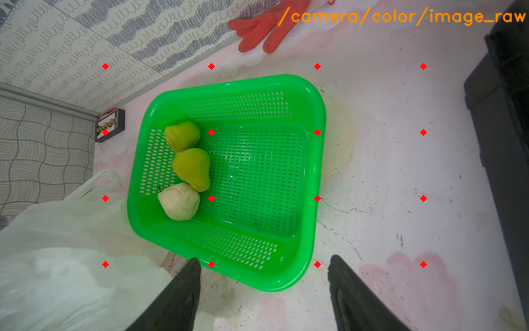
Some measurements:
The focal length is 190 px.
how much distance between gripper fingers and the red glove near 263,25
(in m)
0.428 m.
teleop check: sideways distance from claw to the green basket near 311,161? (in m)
0.057 m right.
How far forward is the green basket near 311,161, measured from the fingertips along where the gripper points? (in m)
0.135 m.
